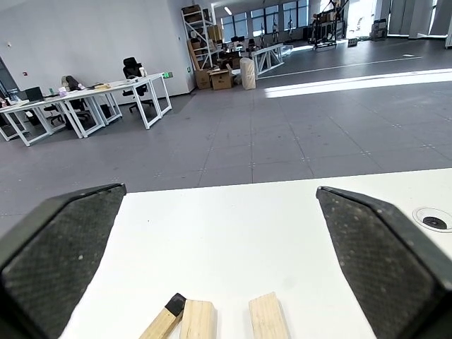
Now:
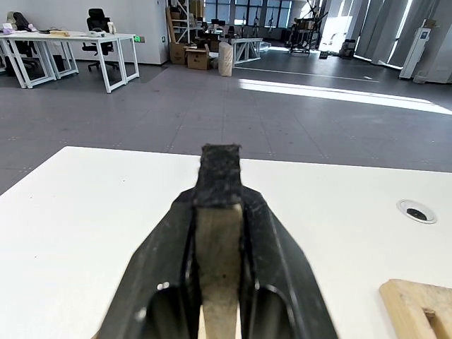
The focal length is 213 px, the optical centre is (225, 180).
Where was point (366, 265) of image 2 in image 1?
hidden
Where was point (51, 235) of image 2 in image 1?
hidden
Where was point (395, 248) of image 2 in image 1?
hidden
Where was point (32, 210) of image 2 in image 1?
hidden
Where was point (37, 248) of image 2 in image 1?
hidden
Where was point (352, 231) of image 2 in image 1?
hidden
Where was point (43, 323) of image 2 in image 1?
out of view
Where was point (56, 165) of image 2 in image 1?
hidden
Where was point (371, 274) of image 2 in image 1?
hidden
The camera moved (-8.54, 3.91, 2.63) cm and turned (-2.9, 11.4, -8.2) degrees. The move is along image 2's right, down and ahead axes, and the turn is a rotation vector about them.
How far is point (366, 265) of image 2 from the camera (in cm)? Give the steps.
Match in image 1: hidden, so can't triangulate
Estimated depth ≈ 27.7 cm
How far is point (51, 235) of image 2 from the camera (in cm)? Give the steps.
Match in image 1: hidden, so can't triangulate
Estimated depth ≈ 28.7 cm
